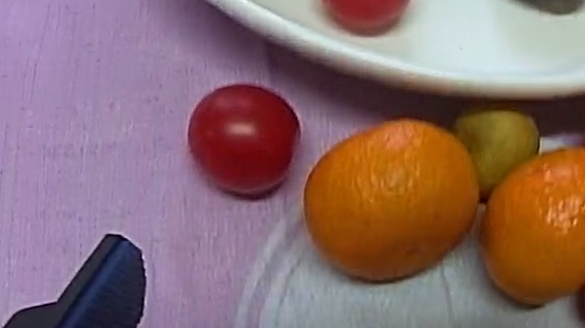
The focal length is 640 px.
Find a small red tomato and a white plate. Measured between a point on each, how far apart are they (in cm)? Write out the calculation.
Small red tomato: at (240, 133), depth: about 16.7 cm
White plate: at (462, 39), depth: about 21.7 cm
Gap in the image plane: about 7.1 cm
Depth gap = 21.7 - 16.7 = 5.0 cm
Distance = sqrt(gap in the image plane^2 + depth gap^2) = sqrt(7.1^2 + 5.0^2) = 8.7 cm
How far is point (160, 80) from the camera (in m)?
0.20
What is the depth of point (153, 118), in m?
0.19
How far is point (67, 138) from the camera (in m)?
0.18
